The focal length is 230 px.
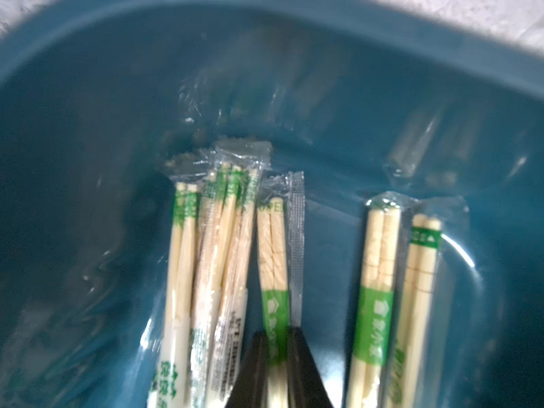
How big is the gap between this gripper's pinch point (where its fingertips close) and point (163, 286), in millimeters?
51

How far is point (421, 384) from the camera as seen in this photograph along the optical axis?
8.4 cm

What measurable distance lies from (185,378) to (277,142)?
83 millimetres

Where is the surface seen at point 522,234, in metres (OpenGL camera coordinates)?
(0.075, -0.009, -0.067)

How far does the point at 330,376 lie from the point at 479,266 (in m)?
0.068

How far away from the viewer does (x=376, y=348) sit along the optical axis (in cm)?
8.0

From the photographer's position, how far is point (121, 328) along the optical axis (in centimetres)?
9.1

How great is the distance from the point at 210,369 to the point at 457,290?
0.095 metres

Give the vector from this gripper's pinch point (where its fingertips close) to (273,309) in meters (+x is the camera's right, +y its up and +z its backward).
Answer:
(-0.002, 0.017, 0.012)

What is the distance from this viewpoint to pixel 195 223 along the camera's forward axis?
81 millimetres

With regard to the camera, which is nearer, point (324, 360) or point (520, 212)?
point (520, 212)

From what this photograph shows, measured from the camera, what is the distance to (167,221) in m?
0.089

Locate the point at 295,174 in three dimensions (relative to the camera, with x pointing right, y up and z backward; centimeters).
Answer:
(0.9, 1.0, -8.4)

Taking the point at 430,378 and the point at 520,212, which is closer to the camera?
the point at 520,212

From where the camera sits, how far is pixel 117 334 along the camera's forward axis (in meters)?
0.090

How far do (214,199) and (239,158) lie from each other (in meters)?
0.017

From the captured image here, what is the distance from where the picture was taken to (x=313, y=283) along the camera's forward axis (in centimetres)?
8.8

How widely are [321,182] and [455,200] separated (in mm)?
43

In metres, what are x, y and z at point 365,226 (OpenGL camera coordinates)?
(0.036, -0.008, -0.086)

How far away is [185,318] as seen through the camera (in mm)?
79

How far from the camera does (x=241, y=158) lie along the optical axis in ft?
0.267

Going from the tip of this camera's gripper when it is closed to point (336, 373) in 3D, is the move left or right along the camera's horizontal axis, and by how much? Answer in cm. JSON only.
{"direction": "right", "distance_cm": 2.3}

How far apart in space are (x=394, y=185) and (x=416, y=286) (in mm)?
35
